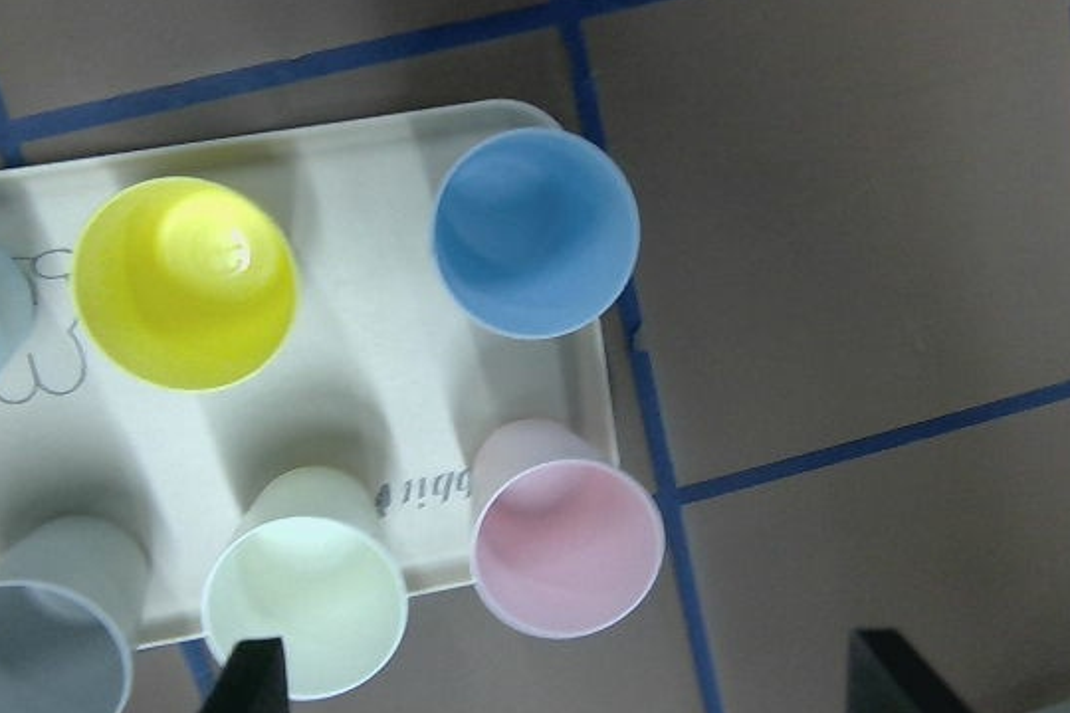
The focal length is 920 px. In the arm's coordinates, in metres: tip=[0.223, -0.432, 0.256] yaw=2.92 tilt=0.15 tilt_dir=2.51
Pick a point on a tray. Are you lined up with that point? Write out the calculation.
Tray: pixel (387, 385)
Going straight down, the gripper lands at: (440, 353)
Error right in the image: about -0.025 m
Error up in the image: about -0.014 m
Image right, in the arm's axes = (cos(yaw), sin(yaw)) = (cos(2.92), sin(2.92)) = (-0.976, 0.220)
Image up, in the arm's axes = (-sin(yaw), cos(yaw)) = (-0.220, -0.976)
Move = error right * image right + error up * image up = -0.025 * (-0.976, 0.220) + (-0.014) * (-0.220, -0.976) = (0.027, 0.008) m
Goal = tip + move = (0.223, -0.432) + (0.027, 0.008) = (0.250, -0.424) m
Distance to move = sqrt(0.027^2 + 0.008^2) = 0.028 m
Lined up (within 0.02 m)? 0.028 >= 0.02, so no
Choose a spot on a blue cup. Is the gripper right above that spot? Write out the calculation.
Blue cup: pixel (535, 220)
Going straight down, the gripper lands at: (440, 353)
Error right in the image: about 0.040 m
Error up in the image: about 0.060 m
Image right, in the arm's axes = (cos(yaw), sin(yaw)) = (cos(2.92), sin(2.92)) = (-0.976, 0.220)
Image up, in the arm's axes = (-sin(yaw), cos(yaw)) = (-0.220, -0.976)
Move = error right * image right + error up * image up = 0.040 * (-0.976, 0.220) + 0.060 * (-0.220, -0.976) = (-0.052, -0.050) m
Goal = tip + move = (0.223, -0.432) + (-0.052, -0.050) = (0.171, -0.482) m
Distance to move = sqrt((-0.052)^2 + (-0.050)^2) = 0.072 m
Lined up (within 0.02 m)? 0.072 >= 0.02, so no
